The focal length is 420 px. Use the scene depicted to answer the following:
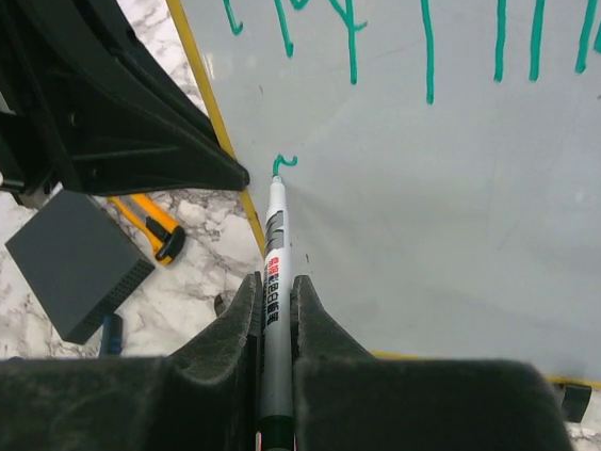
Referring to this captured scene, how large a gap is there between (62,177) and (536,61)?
0.656 feet

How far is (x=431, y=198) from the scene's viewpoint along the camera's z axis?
0.185 m

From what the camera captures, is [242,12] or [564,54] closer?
[564,54]

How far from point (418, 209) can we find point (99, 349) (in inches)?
12.12

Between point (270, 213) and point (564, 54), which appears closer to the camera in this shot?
point (564, 54)

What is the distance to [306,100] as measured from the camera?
0.550 feet

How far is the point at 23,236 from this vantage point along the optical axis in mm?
442

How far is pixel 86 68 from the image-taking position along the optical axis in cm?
15.6

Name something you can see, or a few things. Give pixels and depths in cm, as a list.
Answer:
- whiteboard [437,239]: 20.1 cm
- small teal hook [281,160]: 19.3 cm

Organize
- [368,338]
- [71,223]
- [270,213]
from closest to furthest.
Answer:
[270,213]
[368,338]
[71,223]

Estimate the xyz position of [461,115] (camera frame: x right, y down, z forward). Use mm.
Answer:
(60, -40, 154)

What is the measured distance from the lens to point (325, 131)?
0.574ft

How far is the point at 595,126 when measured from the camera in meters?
0.144

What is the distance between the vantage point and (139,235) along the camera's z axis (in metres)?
0.427

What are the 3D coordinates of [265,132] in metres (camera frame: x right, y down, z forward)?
(-0.015, -0.041, 0.184)

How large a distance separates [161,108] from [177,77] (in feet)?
1.250

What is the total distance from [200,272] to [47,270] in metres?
0.160

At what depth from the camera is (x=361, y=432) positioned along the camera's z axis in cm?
3.1
